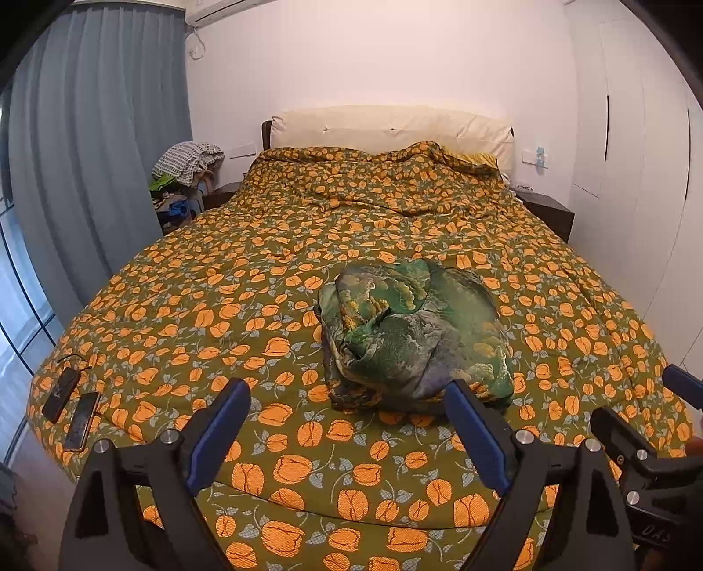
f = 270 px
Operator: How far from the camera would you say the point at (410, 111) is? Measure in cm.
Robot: About 134.5 cm from the camera.
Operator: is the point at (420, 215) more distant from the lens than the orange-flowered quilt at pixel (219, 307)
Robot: yes
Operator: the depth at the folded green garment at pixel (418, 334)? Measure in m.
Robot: Somewhere near 0.314 m.
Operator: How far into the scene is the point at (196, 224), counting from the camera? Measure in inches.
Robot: I'd estimate 42.5 in.
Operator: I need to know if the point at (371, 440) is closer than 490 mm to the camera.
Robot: yes
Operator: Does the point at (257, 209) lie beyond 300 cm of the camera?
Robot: no
